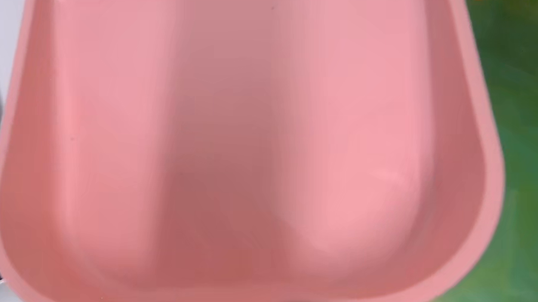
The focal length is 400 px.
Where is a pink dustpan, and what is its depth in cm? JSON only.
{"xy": [251, 160], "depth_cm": 13.6}
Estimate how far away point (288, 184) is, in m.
0.133
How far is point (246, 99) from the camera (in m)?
0.141
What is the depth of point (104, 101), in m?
0.145
